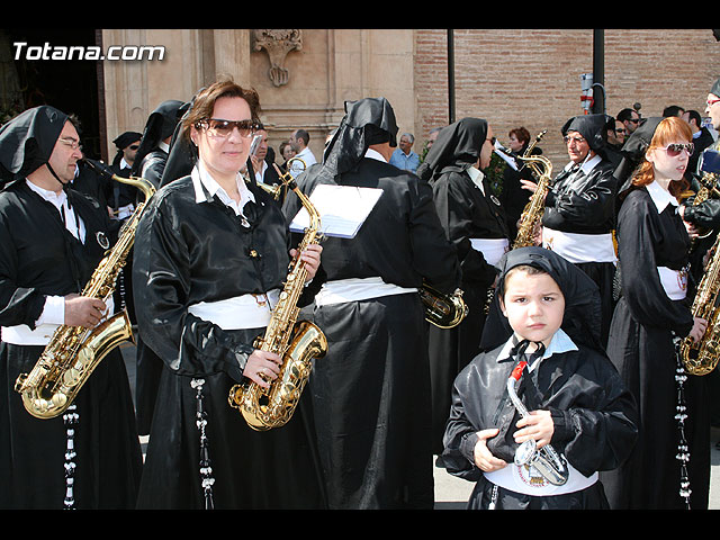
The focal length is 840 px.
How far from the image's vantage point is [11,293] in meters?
3.54

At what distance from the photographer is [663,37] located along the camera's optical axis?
15.9 m

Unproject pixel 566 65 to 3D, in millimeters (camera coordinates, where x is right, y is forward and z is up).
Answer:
(3838, 15578, 3796)

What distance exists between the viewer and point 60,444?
3730 mm

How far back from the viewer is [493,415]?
2.79 meters

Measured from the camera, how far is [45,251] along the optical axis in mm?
3721

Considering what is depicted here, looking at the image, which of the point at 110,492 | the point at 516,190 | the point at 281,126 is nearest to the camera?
the point at 110,492

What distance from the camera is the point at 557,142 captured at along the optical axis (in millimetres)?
15594

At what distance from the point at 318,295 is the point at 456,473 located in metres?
1.71

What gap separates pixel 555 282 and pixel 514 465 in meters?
0.62

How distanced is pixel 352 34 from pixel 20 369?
1050cm

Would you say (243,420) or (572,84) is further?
(572,84)

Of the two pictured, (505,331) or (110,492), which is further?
(110,492)

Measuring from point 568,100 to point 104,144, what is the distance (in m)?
8.39

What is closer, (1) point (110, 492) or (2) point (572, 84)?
(1) point (110, 492)

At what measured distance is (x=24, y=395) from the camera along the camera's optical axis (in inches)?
141

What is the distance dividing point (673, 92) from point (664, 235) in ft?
42.8

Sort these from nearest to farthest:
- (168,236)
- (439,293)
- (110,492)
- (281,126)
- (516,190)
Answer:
1. (168,236)
2. (110,492)
3. (439,293)
4. (516,190)
5. (281,126)

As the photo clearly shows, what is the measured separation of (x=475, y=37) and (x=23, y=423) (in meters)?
13.0

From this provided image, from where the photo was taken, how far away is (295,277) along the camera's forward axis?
324 cm

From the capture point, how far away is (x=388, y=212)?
14.0 feet

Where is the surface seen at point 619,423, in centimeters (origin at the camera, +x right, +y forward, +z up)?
(84, 270, -50)

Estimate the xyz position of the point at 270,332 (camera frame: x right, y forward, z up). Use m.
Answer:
(-0.33, 3.08, -0.23)
